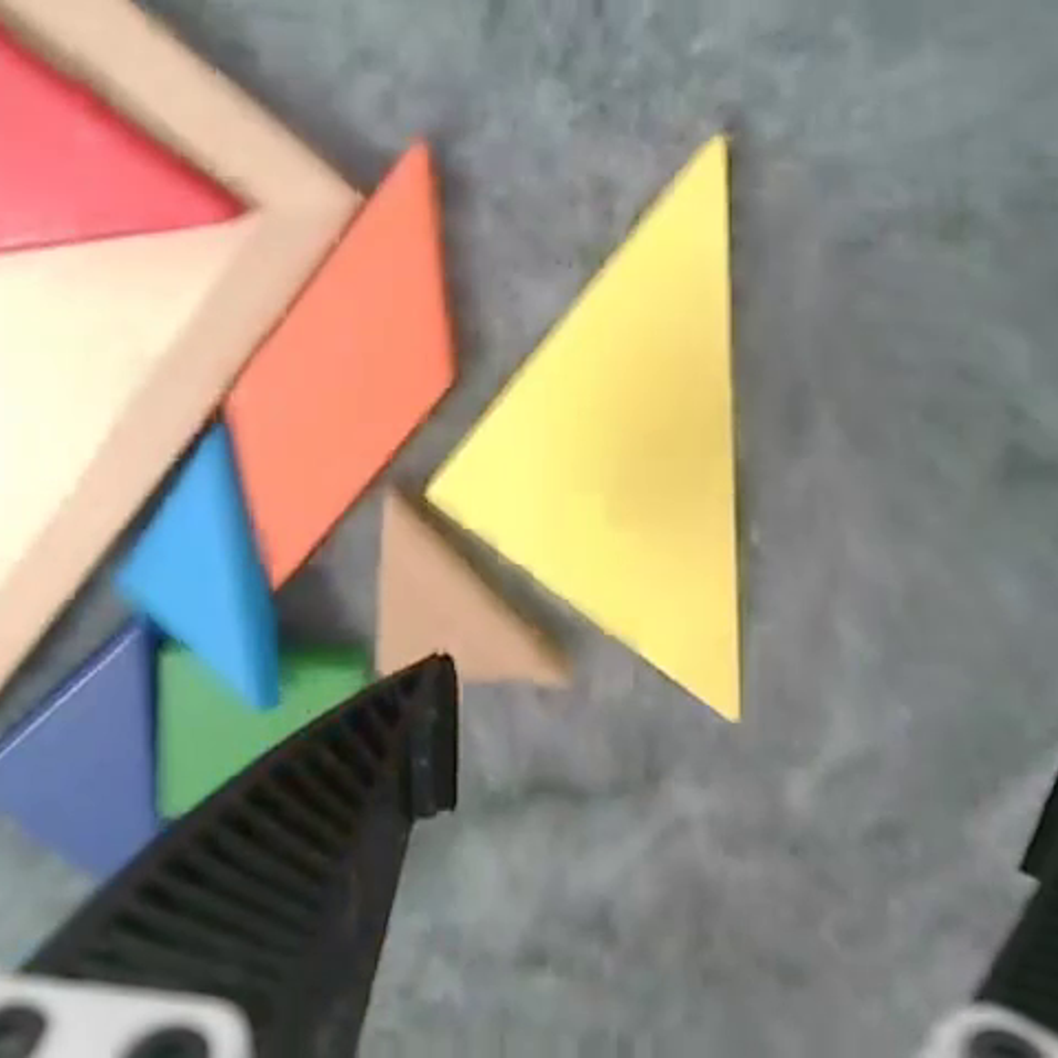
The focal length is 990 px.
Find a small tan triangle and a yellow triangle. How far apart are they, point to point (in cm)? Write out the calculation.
Small tan triangle: pixel (437, 605), depth ≈ 17.2 cm
Yellow triangle: pixel (594, 474), depth ≈ 16.0 cm
Offset in the image plane ≈ 3.4 cm
Depth offset = 17.2 - 16.0 = 1.2 cm
Total distance = √(offset in the image plane² + depth offset²) = √(3.4² + 1.2²) = 3.6 cm
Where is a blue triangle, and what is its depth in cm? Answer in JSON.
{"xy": [192, 574], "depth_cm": 16.2}
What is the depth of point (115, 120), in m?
0.137
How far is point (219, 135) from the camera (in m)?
0.137
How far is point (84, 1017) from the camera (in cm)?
7.2
